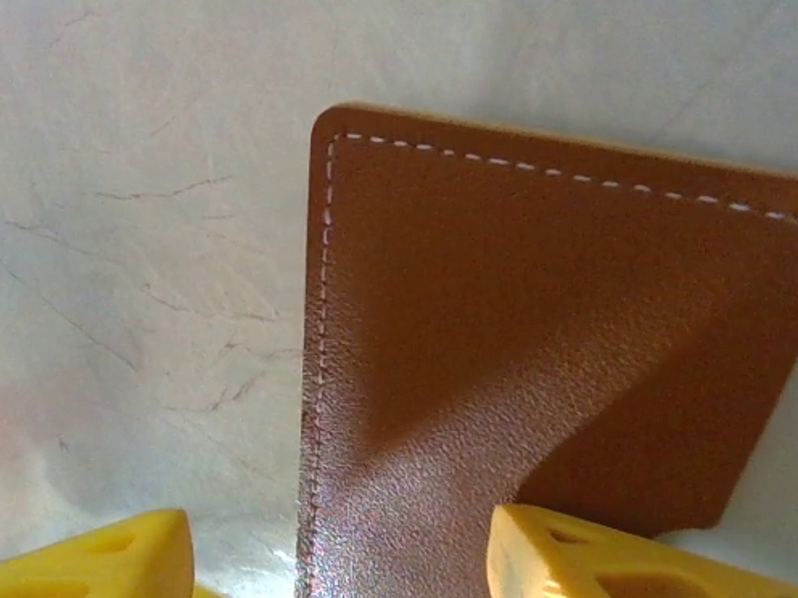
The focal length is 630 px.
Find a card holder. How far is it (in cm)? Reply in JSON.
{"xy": [546, 352], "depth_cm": 8.2}
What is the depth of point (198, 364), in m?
0.14
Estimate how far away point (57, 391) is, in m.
0.18
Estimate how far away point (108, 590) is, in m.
0.07
